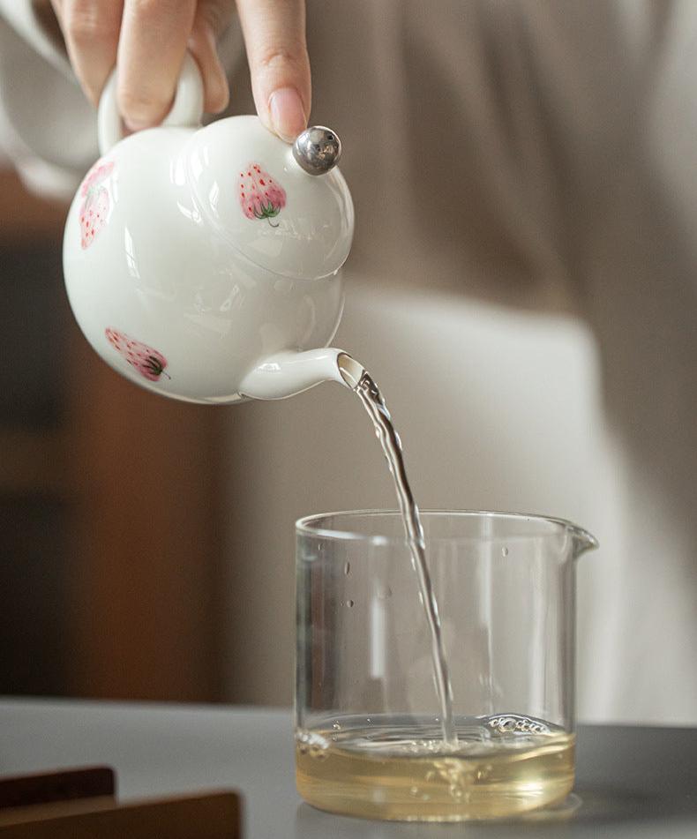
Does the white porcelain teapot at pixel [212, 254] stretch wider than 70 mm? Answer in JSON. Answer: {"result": true}
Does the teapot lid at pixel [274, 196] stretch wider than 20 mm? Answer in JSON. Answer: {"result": true}
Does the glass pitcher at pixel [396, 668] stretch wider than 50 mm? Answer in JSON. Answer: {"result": true}
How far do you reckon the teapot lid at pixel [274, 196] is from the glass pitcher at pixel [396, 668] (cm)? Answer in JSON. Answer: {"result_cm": 13.0}
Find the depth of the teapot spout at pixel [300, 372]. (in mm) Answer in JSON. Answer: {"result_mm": 543}
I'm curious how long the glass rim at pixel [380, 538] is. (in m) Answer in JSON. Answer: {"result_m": 0.083}
